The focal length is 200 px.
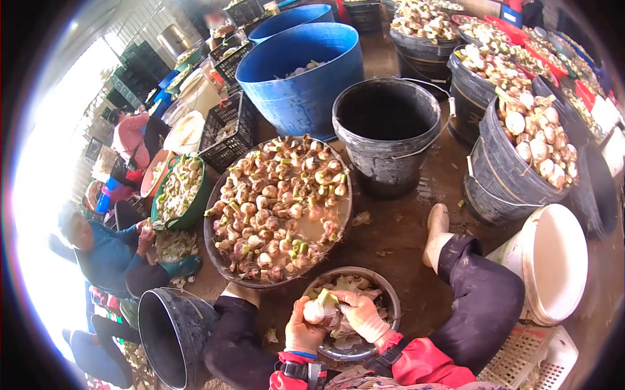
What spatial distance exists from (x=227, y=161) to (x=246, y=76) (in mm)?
506

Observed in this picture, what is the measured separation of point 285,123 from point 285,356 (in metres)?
0.879

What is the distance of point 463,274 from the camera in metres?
0.333

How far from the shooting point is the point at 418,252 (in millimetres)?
681

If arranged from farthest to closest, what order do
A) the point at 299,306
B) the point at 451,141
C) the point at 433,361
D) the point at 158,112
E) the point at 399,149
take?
1. the point at 158,112
2. the point at 451,141
3. the point at 399,149
4. the point at 299,306
5. the point at 433,361

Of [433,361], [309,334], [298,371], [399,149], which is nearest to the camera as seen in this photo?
[433,361]

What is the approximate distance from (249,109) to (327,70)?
28.72 inches

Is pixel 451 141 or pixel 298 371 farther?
pixel 451 141

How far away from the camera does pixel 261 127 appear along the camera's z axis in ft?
4.028

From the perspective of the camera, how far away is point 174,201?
100.6cm

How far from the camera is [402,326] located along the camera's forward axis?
57.2 cm

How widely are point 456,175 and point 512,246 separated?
0.492 meters

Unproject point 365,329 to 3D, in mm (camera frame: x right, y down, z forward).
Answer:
(68, 259, 342)

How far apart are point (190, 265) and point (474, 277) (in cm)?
120.0

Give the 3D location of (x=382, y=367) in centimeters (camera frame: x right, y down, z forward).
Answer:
(10.7, 34.8, 30.3)

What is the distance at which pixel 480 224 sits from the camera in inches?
25.83

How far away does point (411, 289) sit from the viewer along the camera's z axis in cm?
63.2

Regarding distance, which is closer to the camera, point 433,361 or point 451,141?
point 433,361

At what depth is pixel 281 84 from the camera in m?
0.644

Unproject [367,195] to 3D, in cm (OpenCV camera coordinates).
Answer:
(15.2, -2.2, 83.1)

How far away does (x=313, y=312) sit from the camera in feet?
1.286

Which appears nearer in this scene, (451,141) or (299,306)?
(299,306)

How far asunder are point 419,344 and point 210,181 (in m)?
1.310
